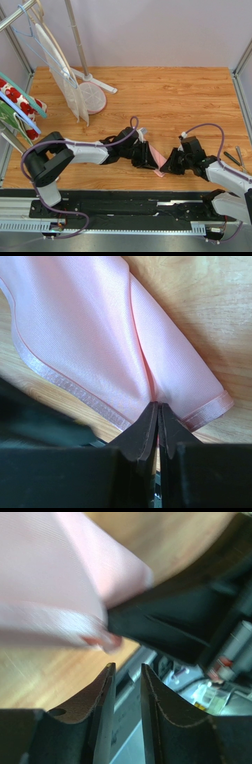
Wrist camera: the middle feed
how far left-right is the napkin located at [95, 345] relative to the hand
No need to be exact. Tell me briefly. 41mm left.
Given the gripper's current pointing direction, how far ahead of the fingertips is the napkin located at [95, 345]? No need to be exact. Tell me briefly. The napkin located at [95, 345]: 30mm.
